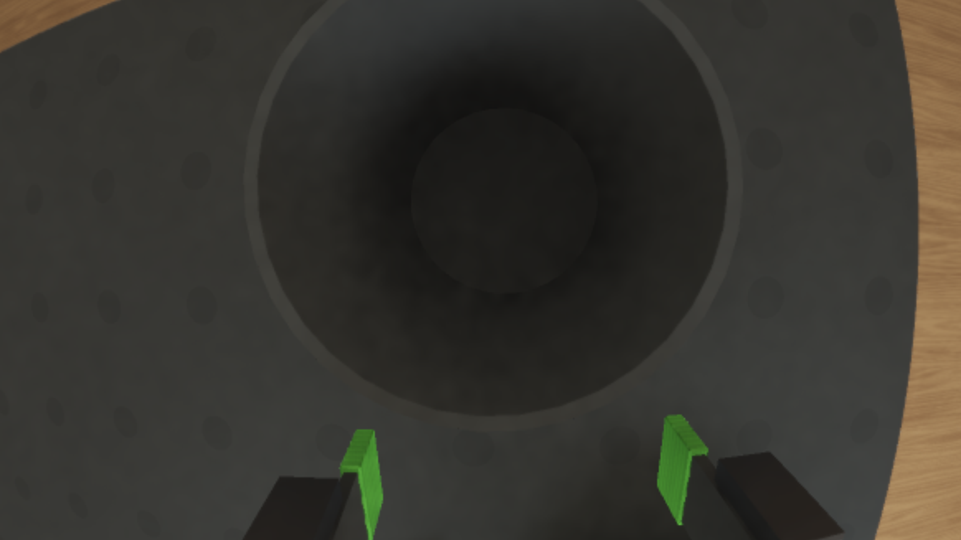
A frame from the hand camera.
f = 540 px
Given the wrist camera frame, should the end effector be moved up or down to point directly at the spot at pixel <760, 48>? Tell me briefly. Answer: Shift up.
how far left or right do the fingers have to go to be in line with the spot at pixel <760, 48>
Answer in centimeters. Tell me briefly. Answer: From here, 8.5 centimetres right.
